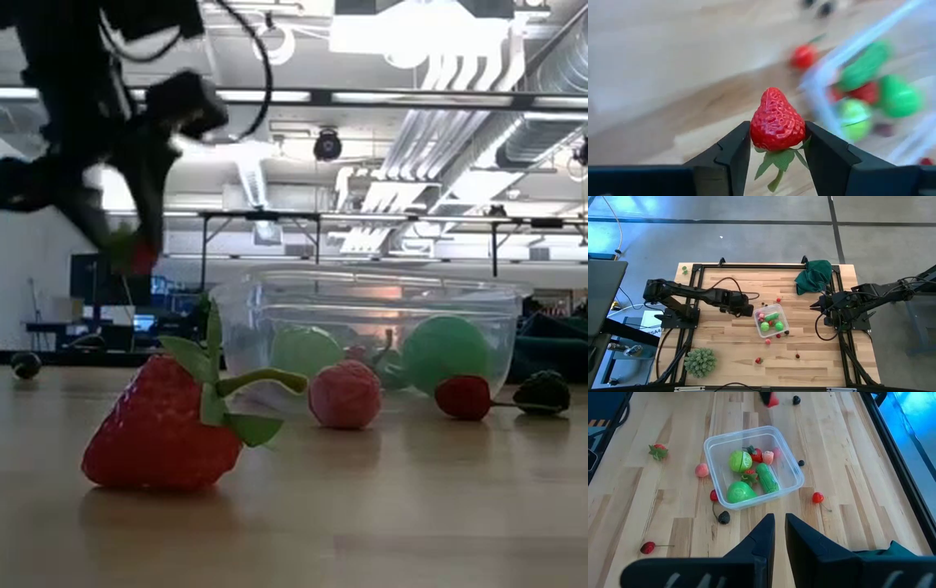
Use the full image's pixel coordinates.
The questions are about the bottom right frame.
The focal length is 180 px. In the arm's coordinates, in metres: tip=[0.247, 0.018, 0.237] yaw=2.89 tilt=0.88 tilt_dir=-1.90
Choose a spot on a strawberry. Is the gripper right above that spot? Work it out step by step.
Strawberry: pixel (657, 451)
Going straight down, the gripper lands at: (758, 567)
Error right in the picture ~ -0.235 m
Error up in the picture ~ 0.238 m
Picture right, in the arm's axes = (cos(yaw), sin(yaw)) = (cos(2.89), sin(2.89)) = (-0.969, 0.249)
Picture up, in the arm's axes = (-sin(yaw), cos(yaw)) = (-0.249, -0.969)
Move = error right * picture right + error up * picture up = -0.235 * (-0.969, 0.249) + 0.238 * (-0.249, -0.969) = (0.168, -0.289) m
New position = tip + move = (0.247, 0.018) + (0.168, -0.289) = (0.415, -0.271) m
Length of the move = sqrt(0.168**2 + (-0.289)**2) = 0.334 m
Lined up (within 0.02 m)? 0.334 >= 0.02, so no
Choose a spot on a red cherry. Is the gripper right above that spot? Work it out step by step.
Red cherry: pixel (818, 497)
Going straight down, the gripper lands at: (758, 567)
Error right in the picture ~ 0.131 m
Error up in the picture ~ 0.143 m
Picture right, in the arm's axes = (cos(yaw), sin(yaw)) = (cos(2.89), sin(2.89)) = (-0.969, 0.249)
Picture up, in the arm's axes = (-sin(yaw), cos(yaw)) = (-0.249, -0.969)
Move = error right * picture right + error up * picture up = 0.131 * (-0.969, 0.249) + 0.143 * (-0.249, -0.969) = (-0.163, -0.106) m
New position = tip + move = (0.247, 0.018) + (-0.163, -0.106) = (0.084, -0.088) m
Length of the move = sqrt((-0.163)**2 + (-0.106)**2) = 0.194 m
Lined up (within 0.02 m)? 0.194 >= 0.02, so no
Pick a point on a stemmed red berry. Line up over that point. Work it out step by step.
Stemmed red berry: pixel (648, 548)
Going straight down, the gripper lands at: (758, 567)
Error right in the picture ~ -0.198 m
Error up in the picture ~ 0.029 m
Picture right, in the arm's axes = (cos(yaw), sin(yaw)) = (cos(2.89), sin(2.89)) = (-0.969, 0.249)
Picture up, in the arm's axes = (-sin(yaw), cos(yaw)) = (-0.249, -0.969)
Move = error right * picture right + error up * picture up = -0.198 * (-0.969, 0.249) + 0.029 * (-0.249, -0.969) = (0.185, -0.077) m
New position = tip + move = (0.247, 0.018) + (0.185, -0.077) = (0.432, -0.059) m
Length of the move = sqrt(0.185**2 + (-0.077)**2) = 0.200 m
Lined up before moving (within 0.02 m)? 0.200 >= 0.02, so no
